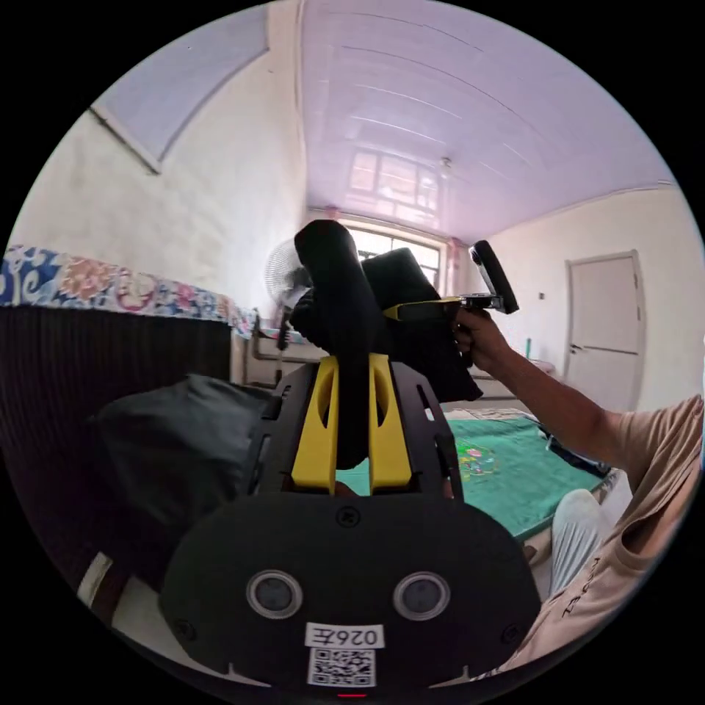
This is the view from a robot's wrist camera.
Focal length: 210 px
Checking pixel [402, 511] against pixel [399, 219], the farther from the camera turns out to be pixel [399, 219].
From where the picture was taken, pixel [332, 189] is about 2.83 meters away.
In this image, the depth of pixel [463, 215] is roughly 3.14 meters.
Seen from the camera, pixel [470, 199] lies at a depth of 2.66 meters.
The camera is separated from pixel [417, 220] by 3.55 meters.
